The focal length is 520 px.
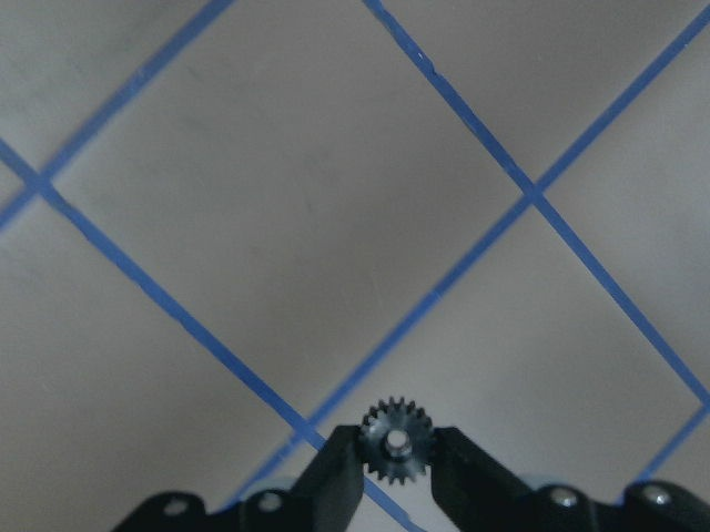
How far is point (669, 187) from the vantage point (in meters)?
0.393

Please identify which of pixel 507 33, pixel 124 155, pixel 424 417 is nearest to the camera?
pixel 424 417

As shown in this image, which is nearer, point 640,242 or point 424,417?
point 424,417

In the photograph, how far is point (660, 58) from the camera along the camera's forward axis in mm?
382

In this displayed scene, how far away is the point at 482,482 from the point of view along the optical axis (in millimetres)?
119

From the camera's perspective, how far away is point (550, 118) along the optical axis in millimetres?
375

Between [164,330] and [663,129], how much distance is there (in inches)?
15.50

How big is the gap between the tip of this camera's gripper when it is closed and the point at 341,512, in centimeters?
5.5

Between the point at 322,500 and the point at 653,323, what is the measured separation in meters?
0.378

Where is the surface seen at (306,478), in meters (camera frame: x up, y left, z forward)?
(-0.049, 0.012, 0.120)

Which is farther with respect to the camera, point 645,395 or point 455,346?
point 645,395

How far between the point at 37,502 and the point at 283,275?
23.0cm

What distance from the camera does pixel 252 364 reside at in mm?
363

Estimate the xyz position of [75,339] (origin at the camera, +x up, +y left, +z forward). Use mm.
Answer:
(-50, 189, 346)

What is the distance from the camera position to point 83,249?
0.341 meters

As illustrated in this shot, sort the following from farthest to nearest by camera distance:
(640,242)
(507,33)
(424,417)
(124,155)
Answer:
(640,242) → (507,33) → (124,155) → (424,417)

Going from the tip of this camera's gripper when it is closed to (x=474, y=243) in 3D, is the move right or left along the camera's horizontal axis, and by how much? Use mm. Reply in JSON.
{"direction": "right", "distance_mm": 74}

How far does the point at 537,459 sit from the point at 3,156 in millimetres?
434

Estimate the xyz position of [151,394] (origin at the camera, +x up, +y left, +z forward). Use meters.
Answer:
(-0.088, 0.142, 0.356)

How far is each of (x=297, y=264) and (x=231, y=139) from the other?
0.096m

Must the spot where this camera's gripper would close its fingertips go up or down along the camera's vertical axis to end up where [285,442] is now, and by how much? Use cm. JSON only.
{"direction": "down", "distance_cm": 7.0}

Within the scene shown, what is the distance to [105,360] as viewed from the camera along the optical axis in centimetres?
35.0

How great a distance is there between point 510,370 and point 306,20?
0.290 m

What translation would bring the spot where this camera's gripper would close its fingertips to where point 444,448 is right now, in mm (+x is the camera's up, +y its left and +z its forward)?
(9, -11, -23)

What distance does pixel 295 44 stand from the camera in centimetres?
34.6

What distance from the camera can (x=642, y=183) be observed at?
39.0 cm

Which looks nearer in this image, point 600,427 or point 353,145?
point 353,145
